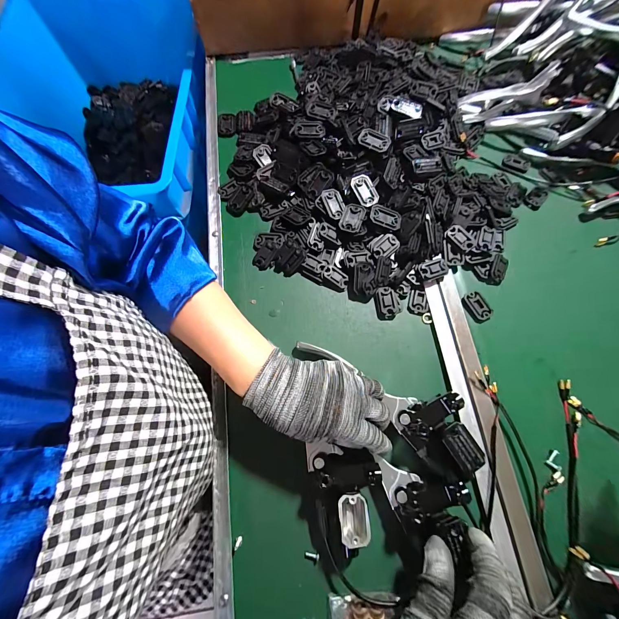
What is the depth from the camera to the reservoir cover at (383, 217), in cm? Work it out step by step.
Edge pixels: (370, 211), (400, 224)
Real span parallel to the image plane ~ 4.3 cm
Apparent span = sqrt((400 - 370)**2 + (224 - 211)**2) = 33 px
Focal length ~ 290 px
Distance from the camera = focal length * real span / apparent span = 290 * 4.3 / 33 = 37.8 cm
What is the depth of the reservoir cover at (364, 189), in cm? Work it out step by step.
Edge pixels: (356, 176), (373, 205)
Real span parallel to the image plane ~ 4.5 cm
Apparent span = sqrt((373 - 356)**2 + (205 - 176)**2) = 34 px
Distance from the camera = focal length * real span / apparent span = 290 * 4.5 / 34 = 38.4 cm
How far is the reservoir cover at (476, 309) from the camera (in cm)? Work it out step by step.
Edge pixels: (466, 294), (487, 321)
Real span parallel to the image plane ~ 4.2 cm
Apparent span = sqrt((487 - 466)**2 + (321 - 294)**2) = 34 px
Distance from the camera = focal length * real span / apparent span = 290 * 4.2 / 34 = 35.8 cm
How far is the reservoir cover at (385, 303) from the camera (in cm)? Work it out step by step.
Edge pixels: (386, 286), (386, 320)
Real span parallel to the image plane ~ 4.2 cm
Apparent span = 320 - 286 = 34 px
Distance from the camera = focal length * real span / apparent span = 290 * 4.2 / 34 = 35.8 cm
